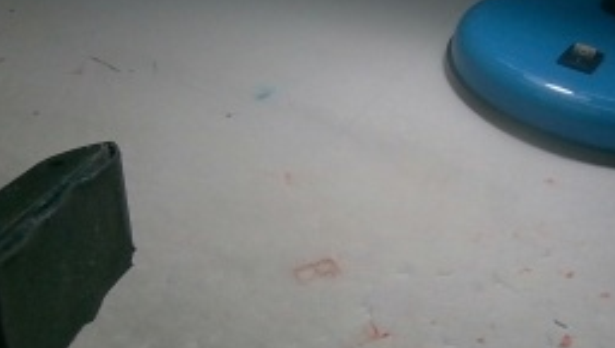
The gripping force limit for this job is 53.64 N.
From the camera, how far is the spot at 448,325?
15.3 centimeters.
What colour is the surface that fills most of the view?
The surface is a whitish grey.
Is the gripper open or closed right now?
I can't tell, because only one dark piece that may be a finger is visible at the left edge.
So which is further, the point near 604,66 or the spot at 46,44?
The spot at 46,44.
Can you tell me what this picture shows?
It shows a pale, marked surface with a shiny blue rounded base at the upper right and a dark, rough-edged piece reaching in from the left.
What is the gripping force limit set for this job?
53.64 N
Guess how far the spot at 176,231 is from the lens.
18.2 centimeters.
